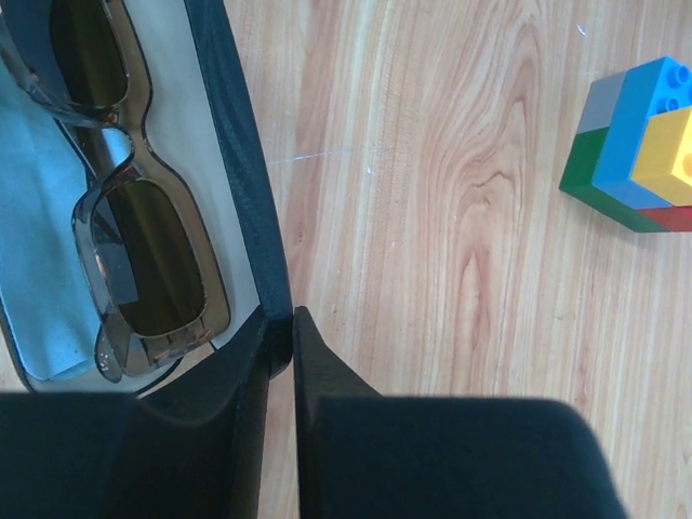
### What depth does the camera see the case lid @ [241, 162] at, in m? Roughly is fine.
Roughly 0.14 m from the viewpoint.

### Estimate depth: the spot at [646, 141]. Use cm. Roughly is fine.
22 cm.

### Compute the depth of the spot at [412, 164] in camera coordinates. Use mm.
222 mm, roughly.

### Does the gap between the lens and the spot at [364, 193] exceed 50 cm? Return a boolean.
false

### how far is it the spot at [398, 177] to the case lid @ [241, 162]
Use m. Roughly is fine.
About 0.10 m, straight-line.

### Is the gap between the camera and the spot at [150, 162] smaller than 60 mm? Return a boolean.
false

